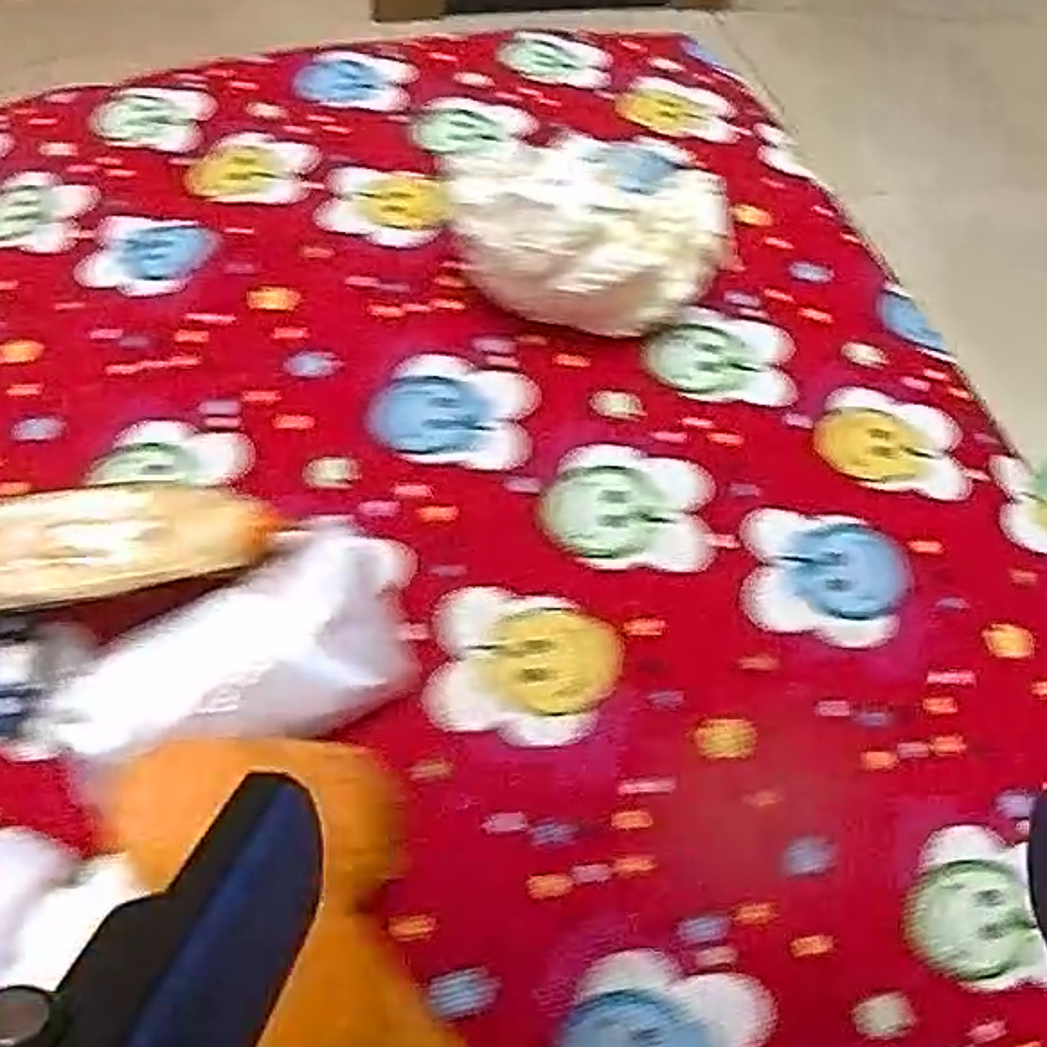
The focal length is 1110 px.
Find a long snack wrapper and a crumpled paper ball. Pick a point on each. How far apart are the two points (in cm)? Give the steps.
Long snack wrapper: pixel (60, 549), depth ~ 18.5 cm
Crumpled paper ball: pixel (585, 232), depth ~ 25.9 cm
Difference across the image ~ 11.9 cm
Depth difference = 25.9 - 18.5 = 7.4 cm
Total distance = sqrt(difference across the image**2 + depth difference**2) = sqrt(11.9**2 + 7.4**2) = 14.0 cm
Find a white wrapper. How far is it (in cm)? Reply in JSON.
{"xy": [268, 652], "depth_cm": 18.9}
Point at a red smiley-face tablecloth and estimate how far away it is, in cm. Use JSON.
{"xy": [805, 423], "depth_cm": 28.5}
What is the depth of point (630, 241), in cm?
26.6
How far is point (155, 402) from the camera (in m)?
0.253
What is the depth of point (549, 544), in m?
0.247
